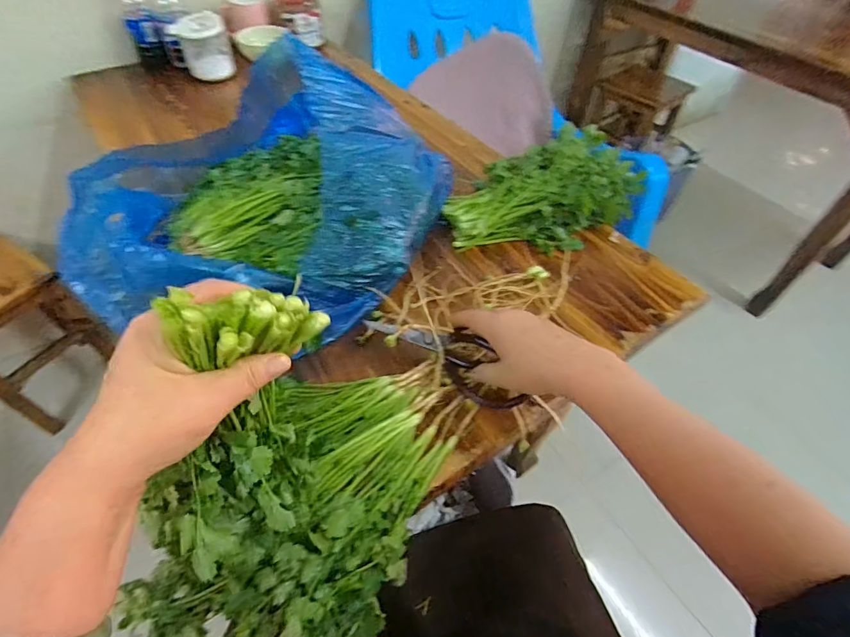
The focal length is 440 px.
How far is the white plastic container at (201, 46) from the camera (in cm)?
92.3
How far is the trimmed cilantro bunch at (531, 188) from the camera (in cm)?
63.9
